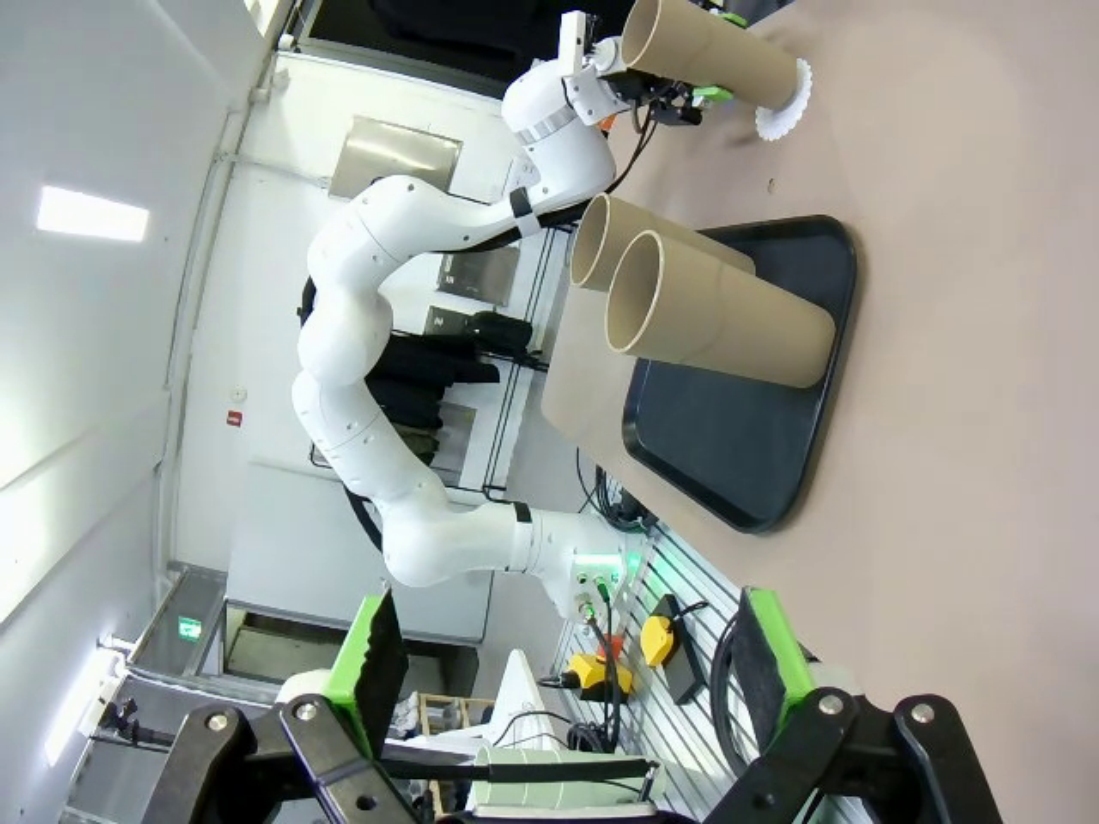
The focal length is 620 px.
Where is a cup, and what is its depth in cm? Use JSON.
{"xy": [684, 308], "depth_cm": 38.2}
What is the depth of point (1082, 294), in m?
0.24
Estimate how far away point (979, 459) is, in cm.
29.6
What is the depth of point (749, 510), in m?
0.50
